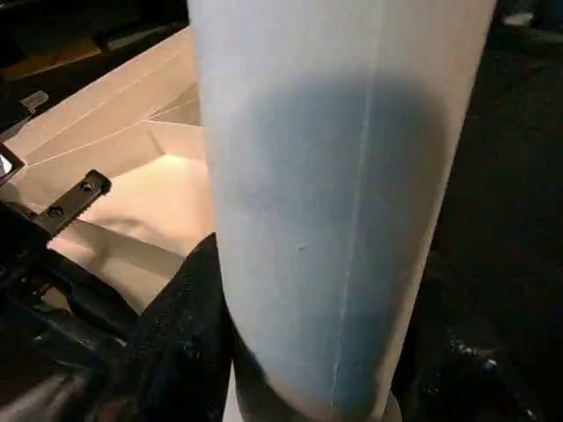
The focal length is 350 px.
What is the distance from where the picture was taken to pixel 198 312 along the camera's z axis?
66mm

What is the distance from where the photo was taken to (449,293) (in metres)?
0.07

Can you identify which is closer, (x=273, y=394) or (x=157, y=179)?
(x=273, y=394)

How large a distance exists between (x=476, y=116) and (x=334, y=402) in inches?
13.52

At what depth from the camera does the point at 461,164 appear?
28.5cm

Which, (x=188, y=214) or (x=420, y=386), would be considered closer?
(x=420, y=386)

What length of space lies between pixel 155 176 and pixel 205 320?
11.08 inches

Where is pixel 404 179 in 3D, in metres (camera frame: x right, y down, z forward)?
(0.019, -0.005, 0.051)

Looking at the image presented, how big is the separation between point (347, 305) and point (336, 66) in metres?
0.04

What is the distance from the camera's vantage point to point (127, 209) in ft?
0.95

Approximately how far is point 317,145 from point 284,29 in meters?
0.01

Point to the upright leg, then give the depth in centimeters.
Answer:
(342, 193), 5.1 centimeters

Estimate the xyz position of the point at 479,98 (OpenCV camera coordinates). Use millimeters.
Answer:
(208, -119, 354)

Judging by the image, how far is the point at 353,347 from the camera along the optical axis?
65mm

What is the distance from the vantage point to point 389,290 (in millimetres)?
61

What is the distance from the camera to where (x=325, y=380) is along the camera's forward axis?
0.07 meters

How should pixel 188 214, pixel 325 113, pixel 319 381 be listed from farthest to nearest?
pixel 188 214, pixel 319 381, pixel 325 113

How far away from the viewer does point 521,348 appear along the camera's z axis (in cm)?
17.5
